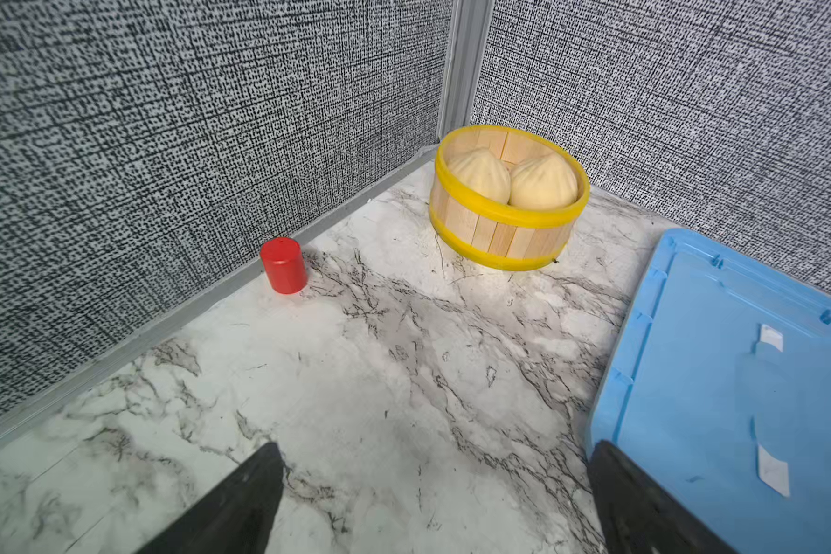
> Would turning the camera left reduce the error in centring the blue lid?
no
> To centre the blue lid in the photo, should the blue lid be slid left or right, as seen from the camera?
left
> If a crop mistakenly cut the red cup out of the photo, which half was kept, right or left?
right
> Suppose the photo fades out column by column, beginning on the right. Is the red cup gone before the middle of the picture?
no
